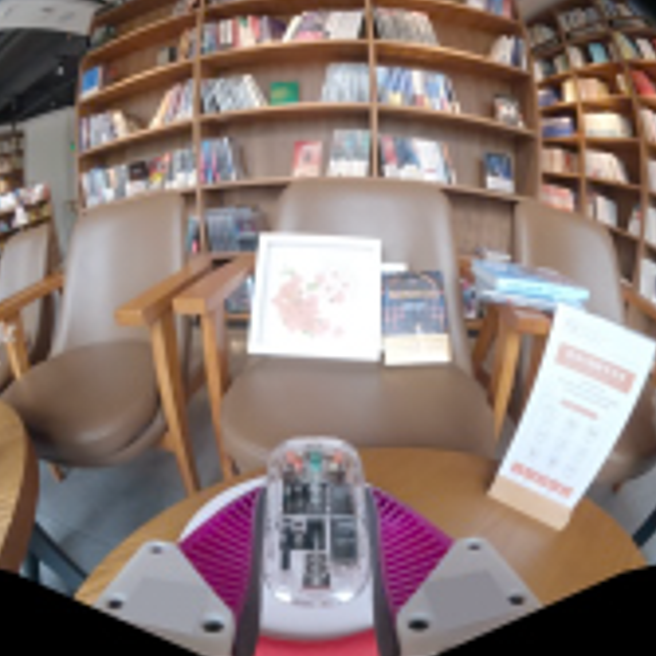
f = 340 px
Can you measure pixel (x=567, y=304) to pixel (x=104, y=536)?
[1] 1.276 m
[2] 0.266 m
[3] 0.583 m
[4] 0.121 m
=> [1] 1.276 m
is pixel (x=473, y=210) nearer to camera compared to pixel (x=104, y=536)
[1] Yes
[2] No
=> [2] No
how far between pixel (x=465, y=430) and pixel (x=249, y=84)
[1] 0.910 m
[2] 1.768 m
=> [2] 1.768 m
What's the camera depth reading for pixel (x=567, y=304)?
[1] 0.989 m
[2] 0.531 m
=> [2] 0.531 m
Which is farther from the spot the photo was taken from, pixel (x=465, y=430) or pixel (x=386, y=127)?
[1] pixel (x=386, y=127)
[2] pixel (x=465, y=430)
=> [1] pixel (x=386, y=127)
Give me the direct distance from pixel (x=473, y=210) to pixel (x=386, y=127).
[1] 0.700 m
[2] 0.337 m
=> [1] 0.700 m
